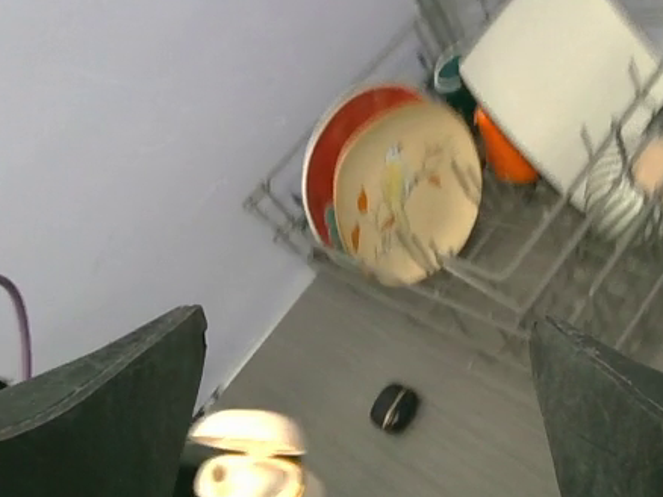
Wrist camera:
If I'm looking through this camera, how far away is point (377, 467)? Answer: 0.606 meters
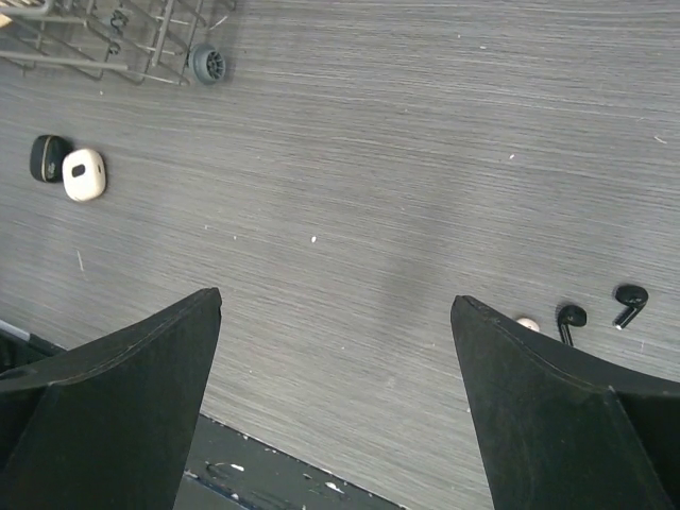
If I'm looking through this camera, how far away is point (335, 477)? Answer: 0.350 meters
